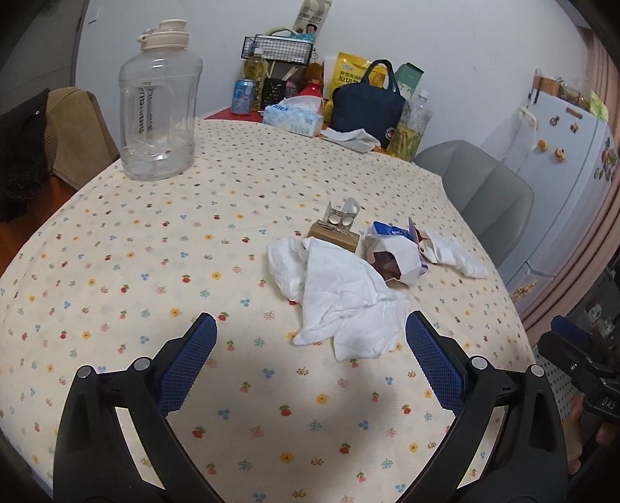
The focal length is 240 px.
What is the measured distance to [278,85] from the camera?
69.7cm

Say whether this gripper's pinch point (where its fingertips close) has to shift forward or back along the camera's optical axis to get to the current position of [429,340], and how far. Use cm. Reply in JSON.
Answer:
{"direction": "back", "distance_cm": 4.7}

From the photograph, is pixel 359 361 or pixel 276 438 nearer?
pixel 276 438

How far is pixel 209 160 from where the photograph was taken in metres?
0.337

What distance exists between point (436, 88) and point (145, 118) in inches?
43.96

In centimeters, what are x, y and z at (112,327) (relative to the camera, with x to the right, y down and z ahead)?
(-14.2, 5.8, 12.1)

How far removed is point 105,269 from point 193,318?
10.0 cm

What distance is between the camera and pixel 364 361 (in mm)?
160

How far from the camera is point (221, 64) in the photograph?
0.743m

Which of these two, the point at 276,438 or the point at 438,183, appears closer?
the point at 276,438

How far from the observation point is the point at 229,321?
0.522 feet

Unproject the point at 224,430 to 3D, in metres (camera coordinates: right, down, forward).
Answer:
(-0.049, 0.106, 0.101)

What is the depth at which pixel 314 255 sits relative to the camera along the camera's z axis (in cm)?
17.1

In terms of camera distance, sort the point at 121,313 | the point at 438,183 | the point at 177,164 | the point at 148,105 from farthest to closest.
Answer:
the point at 438,183 > the point at 177,164 > the point at 148,105 > the point at 121,313

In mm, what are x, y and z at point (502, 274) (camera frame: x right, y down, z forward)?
(987, 136, 923)

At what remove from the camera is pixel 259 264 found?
0.207 m

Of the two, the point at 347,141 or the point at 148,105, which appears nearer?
the point at 148,105

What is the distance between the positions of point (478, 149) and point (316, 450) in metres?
0.948

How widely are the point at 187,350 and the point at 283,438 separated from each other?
0.277ft

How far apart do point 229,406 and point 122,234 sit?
0.191m

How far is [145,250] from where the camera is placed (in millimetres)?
180

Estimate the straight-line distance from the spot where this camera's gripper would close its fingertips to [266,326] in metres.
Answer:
0.051

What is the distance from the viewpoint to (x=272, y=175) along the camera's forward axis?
1.112 ft

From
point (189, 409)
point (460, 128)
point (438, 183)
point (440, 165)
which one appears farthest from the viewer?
point (460, 128)

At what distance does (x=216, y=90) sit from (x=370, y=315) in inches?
42.88

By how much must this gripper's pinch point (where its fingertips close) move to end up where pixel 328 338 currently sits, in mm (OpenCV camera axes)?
(14, 33, 38)

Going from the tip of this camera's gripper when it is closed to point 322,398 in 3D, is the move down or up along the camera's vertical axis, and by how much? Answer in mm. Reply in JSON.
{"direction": "down", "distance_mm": 63}
